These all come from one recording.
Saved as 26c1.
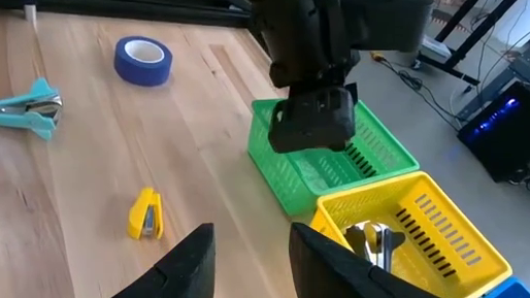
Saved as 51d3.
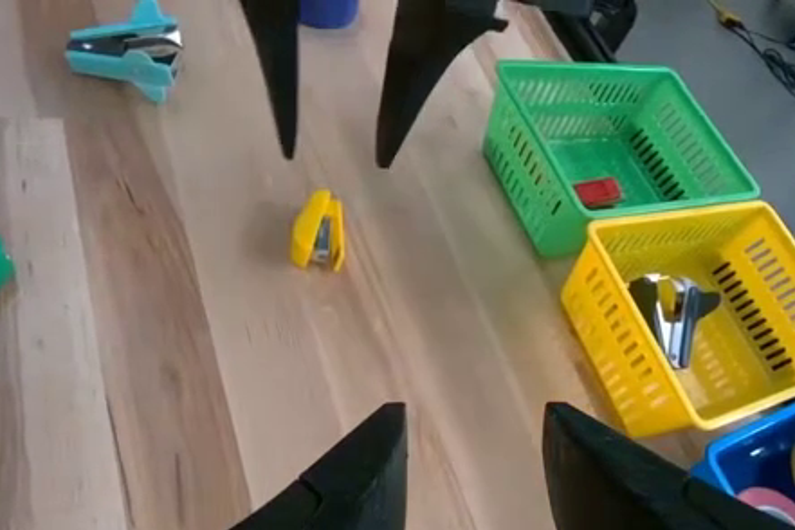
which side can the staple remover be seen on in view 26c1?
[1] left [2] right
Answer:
[1]
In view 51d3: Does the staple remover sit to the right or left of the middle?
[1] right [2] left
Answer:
[1]
